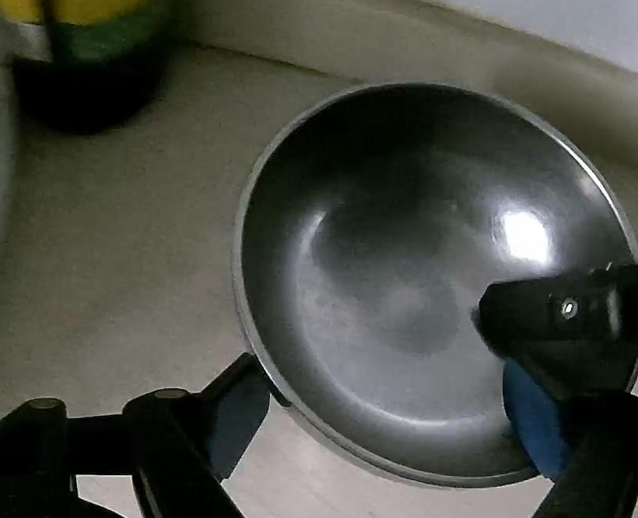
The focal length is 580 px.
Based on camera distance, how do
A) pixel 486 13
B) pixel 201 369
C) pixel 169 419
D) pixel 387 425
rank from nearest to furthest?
pixel 169 419 < pixel 387 425 < pixel 201 369 < pixel 486 13

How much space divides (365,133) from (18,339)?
13.3cm

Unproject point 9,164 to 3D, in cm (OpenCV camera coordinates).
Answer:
(-11.2, -3.2, 18.5)

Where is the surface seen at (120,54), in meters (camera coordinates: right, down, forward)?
(-0.073, -0.072, 0.191)

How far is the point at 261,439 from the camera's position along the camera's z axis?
0.574 ft

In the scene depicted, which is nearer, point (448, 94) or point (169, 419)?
point (169, 419)

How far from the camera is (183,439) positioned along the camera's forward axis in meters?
0.088

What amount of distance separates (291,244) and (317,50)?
128mm

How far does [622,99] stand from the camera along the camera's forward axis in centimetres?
22.9

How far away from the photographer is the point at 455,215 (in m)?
0.159

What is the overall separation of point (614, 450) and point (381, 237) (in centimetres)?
9.1

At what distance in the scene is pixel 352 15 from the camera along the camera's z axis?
0.225 metres

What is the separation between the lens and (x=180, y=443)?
0.087m

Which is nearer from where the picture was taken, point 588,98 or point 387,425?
point 387,425

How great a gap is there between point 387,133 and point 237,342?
84mm

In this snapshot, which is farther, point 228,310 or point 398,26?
point 398,26

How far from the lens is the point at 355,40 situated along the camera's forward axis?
0.235m

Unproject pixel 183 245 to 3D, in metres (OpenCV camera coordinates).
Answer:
(-0.048, -0.005, 0.203)

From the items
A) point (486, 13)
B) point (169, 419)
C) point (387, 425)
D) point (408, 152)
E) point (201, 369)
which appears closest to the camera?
point (169, 419)

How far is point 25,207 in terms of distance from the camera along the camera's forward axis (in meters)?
0.200

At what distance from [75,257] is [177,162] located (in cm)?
5.5

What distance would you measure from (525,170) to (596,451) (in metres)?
0.098

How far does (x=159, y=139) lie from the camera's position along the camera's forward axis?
8.79 inches
